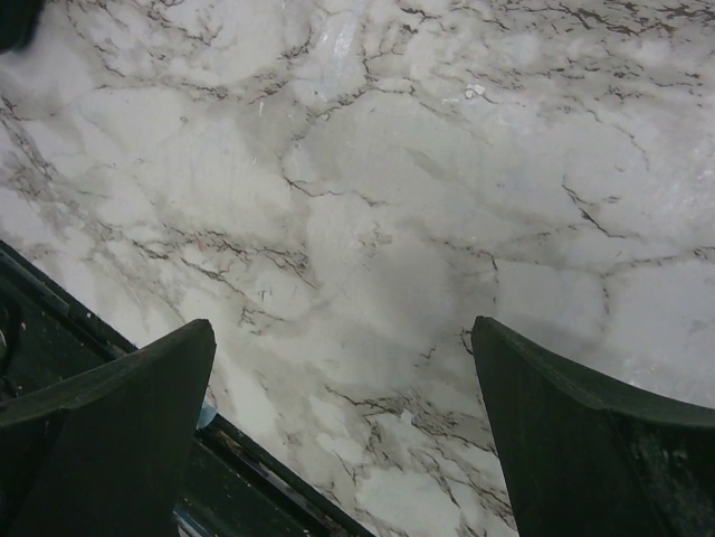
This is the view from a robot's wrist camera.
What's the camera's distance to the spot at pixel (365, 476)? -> 225mm.
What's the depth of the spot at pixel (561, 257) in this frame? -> 169mm.
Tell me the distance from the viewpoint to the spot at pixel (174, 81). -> 233mm.
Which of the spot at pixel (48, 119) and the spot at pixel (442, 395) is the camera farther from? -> The spot at pixel (48, 119).
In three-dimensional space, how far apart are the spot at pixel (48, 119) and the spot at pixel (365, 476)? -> 296mm.
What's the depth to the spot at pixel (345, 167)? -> 200mm.
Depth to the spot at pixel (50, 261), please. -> 309mm.
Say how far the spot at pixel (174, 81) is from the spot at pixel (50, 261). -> 171mm.
